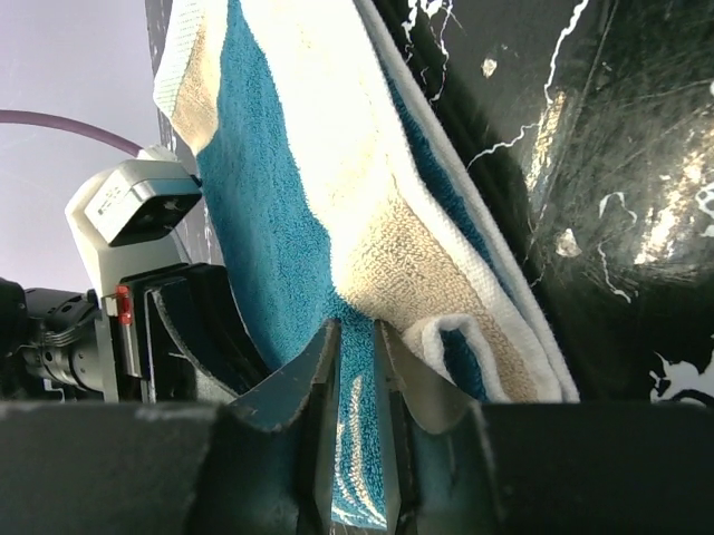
The actual distance between the surface at [598, 87] and the surface at [140, 123] is close to 64.5 centimeters.
Of the surface at [529, 156] and the surface at [691, 261], nearest the camera position is the surface at [691, 261].
In this image, the depth of the surface at [399, 405] is roughly 7.9 centimeters.
The Euclidean distance from the surface at [175, 220] to the surface at [399, 405] measures 21.0 centimeters.
The range from the camera to the surface at [140, 123] is 59.9 centimeters.
Between the surface at [615, 144] and the surface at [175, 220], the object deeper in the scene is the surface at [175, 220].
Straight-line distance, the surface at [615, 144] to the surface at [529, 156]: 2.1 centimeters.
